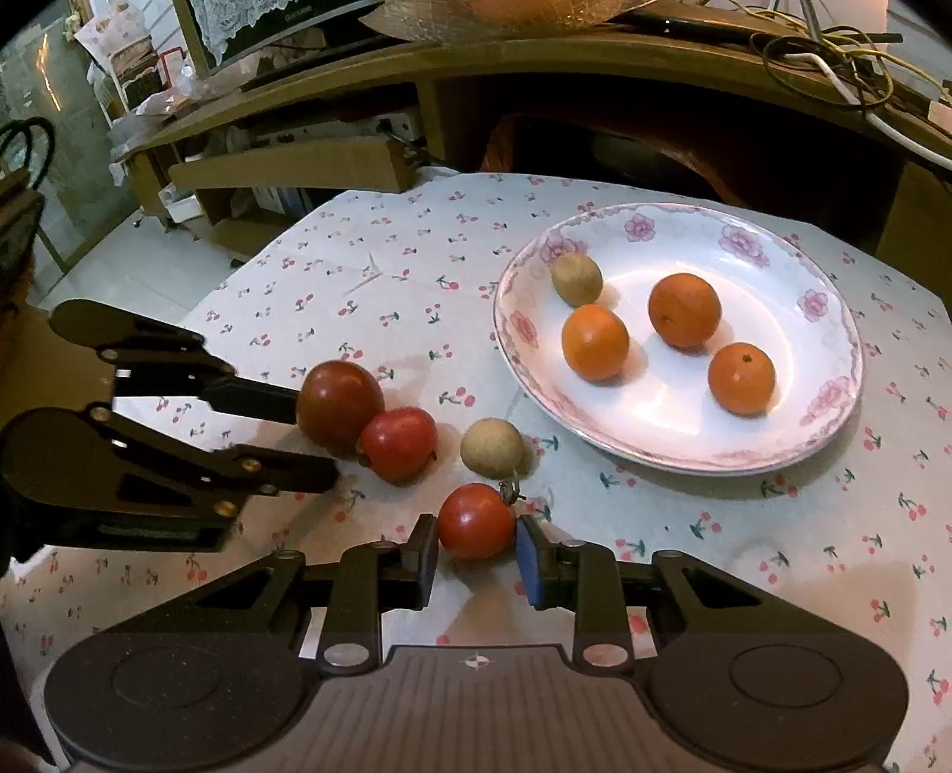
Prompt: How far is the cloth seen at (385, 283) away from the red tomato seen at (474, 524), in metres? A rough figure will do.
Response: 0.20

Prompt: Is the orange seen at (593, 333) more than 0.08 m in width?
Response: No

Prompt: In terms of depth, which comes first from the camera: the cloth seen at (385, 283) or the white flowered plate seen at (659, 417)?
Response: white flowered plate

